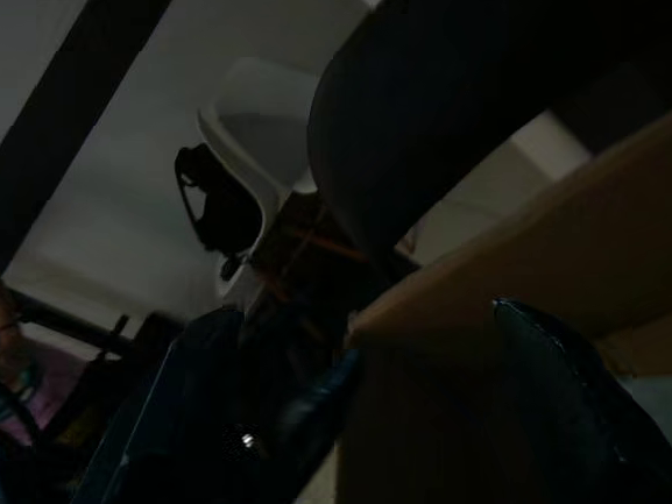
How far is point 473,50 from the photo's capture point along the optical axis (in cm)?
40.2

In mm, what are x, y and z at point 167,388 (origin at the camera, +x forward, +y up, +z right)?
(75, -22, -27)

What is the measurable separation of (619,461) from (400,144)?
0.403 m

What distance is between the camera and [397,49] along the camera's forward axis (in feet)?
1.397

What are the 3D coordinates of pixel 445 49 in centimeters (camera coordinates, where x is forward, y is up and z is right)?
(41.0, 17.5, 9.4)

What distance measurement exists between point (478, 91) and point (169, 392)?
0.401 metres

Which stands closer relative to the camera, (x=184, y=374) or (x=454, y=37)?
(x=184, y=374)

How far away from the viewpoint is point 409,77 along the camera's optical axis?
42.7 centimetres

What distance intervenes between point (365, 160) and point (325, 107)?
0.213 feet

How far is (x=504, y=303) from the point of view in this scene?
11.0 centimetres

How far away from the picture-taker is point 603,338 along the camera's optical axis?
379 millimetres

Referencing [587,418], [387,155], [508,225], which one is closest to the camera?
[587,418]

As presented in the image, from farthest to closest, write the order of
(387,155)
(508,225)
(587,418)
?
(387,155) → (508,225) → (587,418)

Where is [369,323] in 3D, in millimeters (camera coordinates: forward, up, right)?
(420, -63, 30)

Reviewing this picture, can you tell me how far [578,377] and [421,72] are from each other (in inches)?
15.39

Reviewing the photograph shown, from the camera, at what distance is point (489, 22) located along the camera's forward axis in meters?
0.391

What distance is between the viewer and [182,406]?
7.3 centimetres

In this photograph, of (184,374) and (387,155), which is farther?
(387,155)

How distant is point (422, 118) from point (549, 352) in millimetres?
377

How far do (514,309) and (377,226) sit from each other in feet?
1.223

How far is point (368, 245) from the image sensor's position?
483 mm

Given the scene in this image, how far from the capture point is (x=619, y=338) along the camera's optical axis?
37.7 cm
